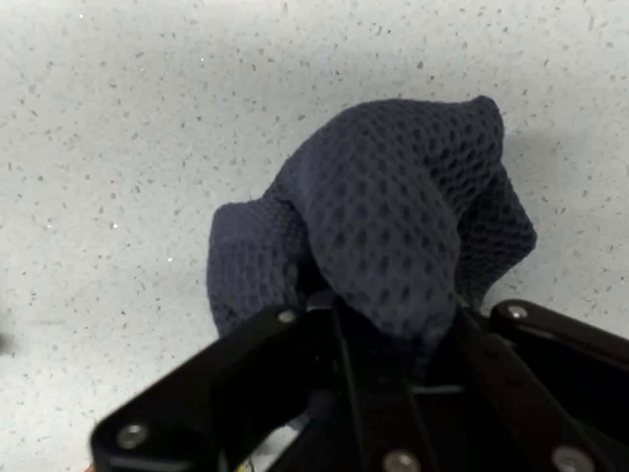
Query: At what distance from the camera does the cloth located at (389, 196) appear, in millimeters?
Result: 120 millimeters
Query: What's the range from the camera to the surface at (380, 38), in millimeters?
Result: 214 millimeters
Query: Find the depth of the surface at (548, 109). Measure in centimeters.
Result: 22.9 centimeters
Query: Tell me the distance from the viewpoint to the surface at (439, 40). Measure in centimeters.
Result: 21.7 centimeters
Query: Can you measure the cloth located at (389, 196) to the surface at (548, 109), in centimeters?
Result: 15.0 centimeters
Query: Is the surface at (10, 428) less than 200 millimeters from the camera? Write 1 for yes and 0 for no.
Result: 0
